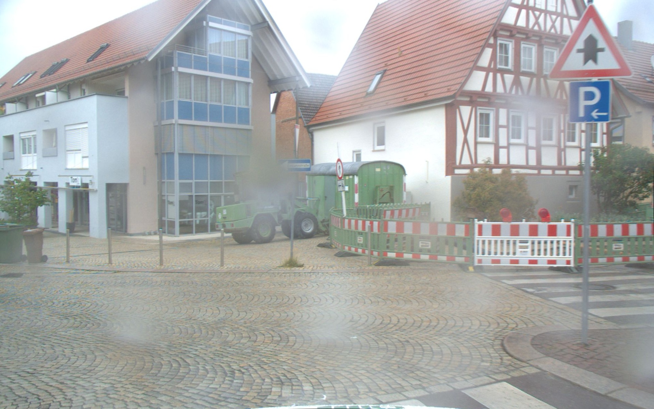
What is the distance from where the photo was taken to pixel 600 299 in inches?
341

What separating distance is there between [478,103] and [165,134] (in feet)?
58.6

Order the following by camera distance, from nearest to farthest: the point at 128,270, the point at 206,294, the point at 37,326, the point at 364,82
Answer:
the point at 37,326, the point at 206,294, the point at 128,270, the point at 364,82

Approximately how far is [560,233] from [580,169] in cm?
1249

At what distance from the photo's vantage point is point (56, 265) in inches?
610

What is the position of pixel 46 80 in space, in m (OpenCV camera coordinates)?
(-21.08, -8.50, 40.58)

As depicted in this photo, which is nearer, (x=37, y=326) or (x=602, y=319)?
(x=602, y=319)

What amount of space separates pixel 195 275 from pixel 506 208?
37.2 ft

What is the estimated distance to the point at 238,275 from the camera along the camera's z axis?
1237 centimetres

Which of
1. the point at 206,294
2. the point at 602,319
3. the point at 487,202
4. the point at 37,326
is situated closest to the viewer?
the point at 602,319

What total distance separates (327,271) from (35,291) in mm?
5981

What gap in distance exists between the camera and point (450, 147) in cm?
2094

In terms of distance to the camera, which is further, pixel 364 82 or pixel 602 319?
pixel 364 82

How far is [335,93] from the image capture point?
31140mm

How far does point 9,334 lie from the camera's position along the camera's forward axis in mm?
7191

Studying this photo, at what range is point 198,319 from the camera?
26.0ft

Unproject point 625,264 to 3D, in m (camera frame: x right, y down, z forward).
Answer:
(6.75, 1.40, 12.68)

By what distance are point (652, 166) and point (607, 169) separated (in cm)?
154

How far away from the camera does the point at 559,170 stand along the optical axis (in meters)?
23.5

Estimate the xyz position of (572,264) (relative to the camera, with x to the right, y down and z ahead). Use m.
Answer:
(5.23, 1.31, 11.97)

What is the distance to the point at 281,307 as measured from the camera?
28.3 feet

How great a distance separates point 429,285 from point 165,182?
78.8ft

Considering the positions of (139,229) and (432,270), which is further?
(139,229)
